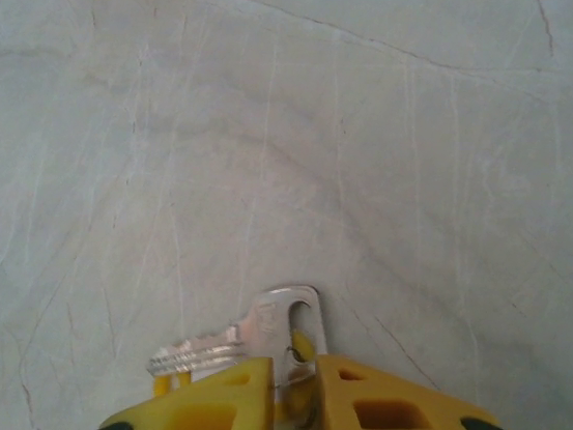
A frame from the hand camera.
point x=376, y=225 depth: 10.5cm
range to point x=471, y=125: 10.3cm
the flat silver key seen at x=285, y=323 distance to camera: 10.4cm
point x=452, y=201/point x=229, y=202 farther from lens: Point x=229, y=202
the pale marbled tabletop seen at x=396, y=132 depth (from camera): 11.2cm
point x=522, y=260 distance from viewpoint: 8.8cm
